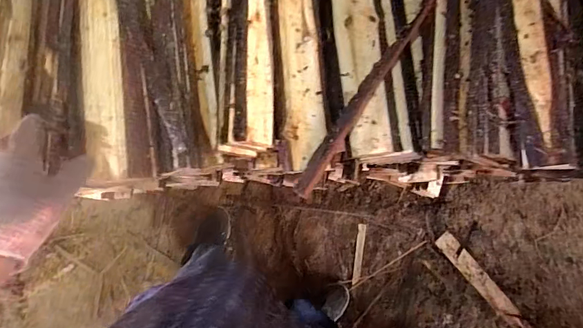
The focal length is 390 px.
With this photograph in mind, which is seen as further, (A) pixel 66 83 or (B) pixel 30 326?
(B) pixel 30 326

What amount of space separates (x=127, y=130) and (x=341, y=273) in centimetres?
93.4

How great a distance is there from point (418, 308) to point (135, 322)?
1.020 meters

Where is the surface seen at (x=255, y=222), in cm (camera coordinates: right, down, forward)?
(-11.9, 19.5, 133.8)

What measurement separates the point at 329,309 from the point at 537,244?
71.3cm

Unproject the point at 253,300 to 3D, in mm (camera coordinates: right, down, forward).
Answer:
(-63, 226, 667)

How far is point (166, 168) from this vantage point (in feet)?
1.969

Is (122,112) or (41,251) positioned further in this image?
(41,251)

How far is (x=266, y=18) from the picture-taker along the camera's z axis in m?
0.669

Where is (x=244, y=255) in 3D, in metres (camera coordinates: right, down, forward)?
(-0.157, 0.304, 1.333)

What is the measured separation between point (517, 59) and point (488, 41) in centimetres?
5.5

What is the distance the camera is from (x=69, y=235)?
1344mm

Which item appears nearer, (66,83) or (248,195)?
(66,83)

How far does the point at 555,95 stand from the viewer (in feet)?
1.780

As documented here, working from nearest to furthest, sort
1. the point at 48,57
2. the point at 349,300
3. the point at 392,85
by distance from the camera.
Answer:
the point at 48,57 → the point at 392,85 → the point at 349,300

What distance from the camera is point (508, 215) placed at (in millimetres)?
1277

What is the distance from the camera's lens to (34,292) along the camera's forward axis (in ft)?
4.384

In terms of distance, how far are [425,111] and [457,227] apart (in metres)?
0.813

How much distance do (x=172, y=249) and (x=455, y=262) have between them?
944mm

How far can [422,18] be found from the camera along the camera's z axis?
643 mm

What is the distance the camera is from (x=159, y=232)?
4.420 feet

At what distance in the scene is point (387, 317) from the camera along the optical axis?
1.269 meters

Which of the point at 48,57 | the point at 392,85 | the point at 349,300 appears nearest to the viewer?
the point at 48,57
